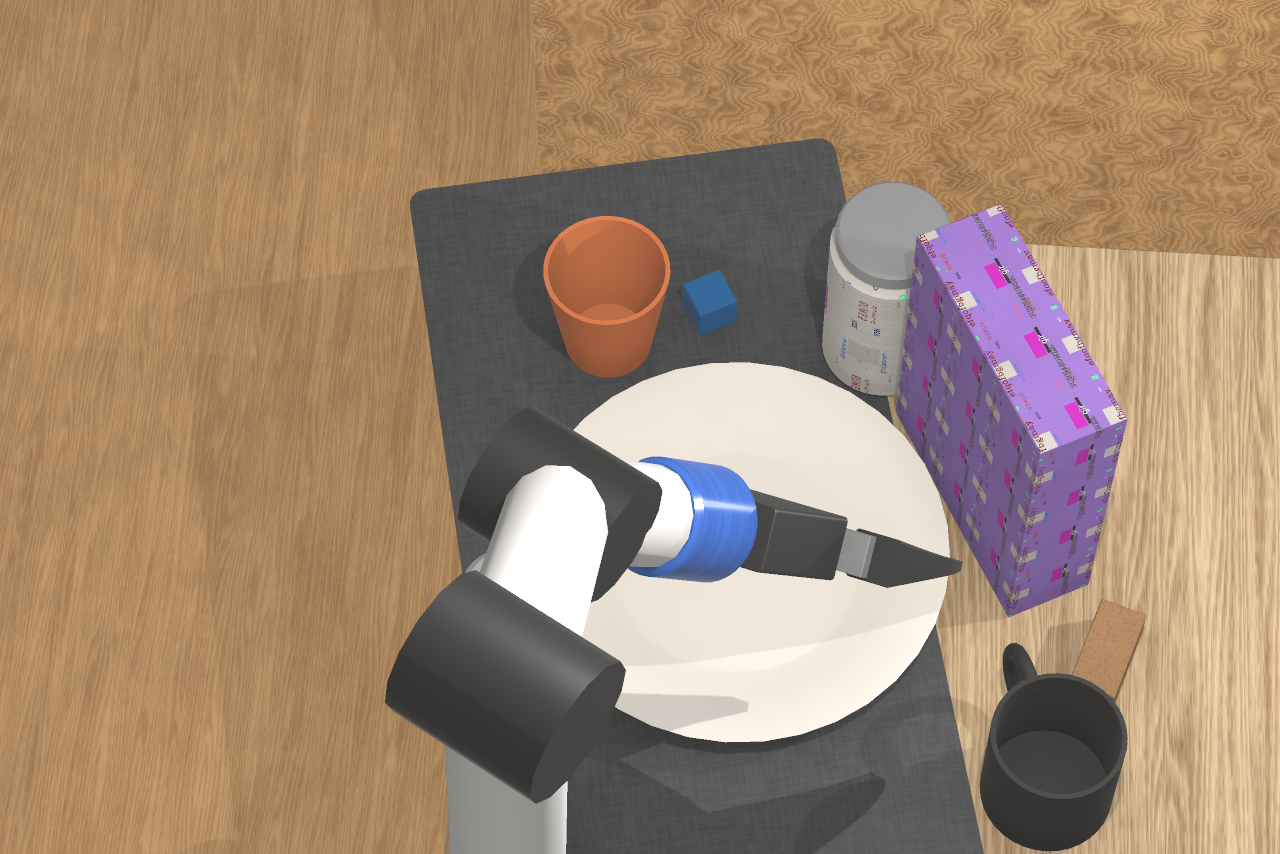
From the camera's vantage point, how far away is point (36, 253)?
11.048 ft

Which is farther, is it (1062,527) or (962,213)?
(962,213)

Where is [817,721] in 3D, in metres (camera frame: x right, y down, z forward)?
(0.107, 0.177, 2.191)

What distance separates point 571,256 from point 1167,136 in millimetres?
606

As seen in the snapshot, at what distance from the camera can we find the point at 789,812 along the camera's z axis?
2.188 metres

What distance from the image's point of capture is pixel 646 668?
222.3 cm

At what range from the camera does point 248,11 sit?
3.497 meters

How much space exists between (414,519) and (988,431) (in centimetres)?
116.7

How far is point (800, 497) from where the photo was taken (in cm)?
228.6

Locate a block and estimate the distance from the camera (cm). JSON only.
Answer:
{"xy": [709, 302], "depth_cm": 232.8}

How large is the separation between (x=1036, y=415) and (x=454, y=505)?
40.9 cm

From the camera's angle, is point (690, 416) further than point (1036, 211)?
No

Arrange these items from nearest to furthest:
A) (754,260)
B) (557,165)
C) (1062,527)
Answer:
(1062,527) < (754,260) < (557,165)

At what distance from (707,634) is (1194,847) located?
322mm

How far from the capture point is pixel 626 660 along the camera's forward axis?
2224mm

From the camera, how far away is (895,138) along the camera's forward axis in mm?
2736

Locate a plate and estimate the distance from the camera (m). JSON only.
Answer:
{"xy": [748, 622], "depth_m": 2.244}

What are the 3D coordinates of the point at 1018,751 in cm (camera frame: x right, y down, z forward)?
(22.9, 19.7, 220.3)

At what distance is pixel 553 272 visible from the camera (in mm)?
2286
